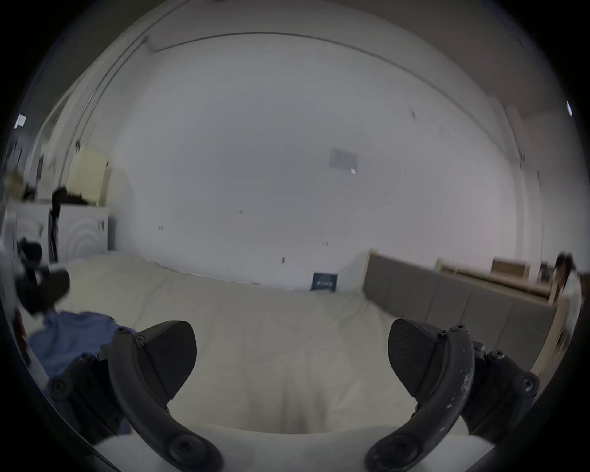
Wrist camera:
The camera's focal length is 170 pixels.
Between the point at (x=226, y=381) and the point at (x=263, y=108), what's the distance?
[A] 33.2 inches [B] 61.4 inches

B

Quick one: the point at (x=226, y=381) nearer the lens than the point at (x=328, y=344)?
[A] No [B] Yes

B

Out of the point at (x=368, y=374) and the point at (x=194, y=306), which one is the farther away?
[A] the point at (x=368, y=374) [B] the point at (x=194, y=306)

B

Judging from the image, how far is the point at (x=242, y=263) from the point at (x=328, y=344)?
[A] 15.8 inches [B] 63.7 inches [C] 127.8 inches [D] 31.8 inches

D

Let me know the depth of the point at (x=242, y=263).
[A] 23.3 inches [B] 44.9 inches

B

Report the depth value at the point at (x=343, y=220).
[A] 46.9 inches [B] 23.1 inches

A

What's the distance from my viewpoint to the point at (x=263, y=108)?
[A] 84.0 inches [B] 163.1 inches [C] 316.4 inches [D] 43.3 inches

D

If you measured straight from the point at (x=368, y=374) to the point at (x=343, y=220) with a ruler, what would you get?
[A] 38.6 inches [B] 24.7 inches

A

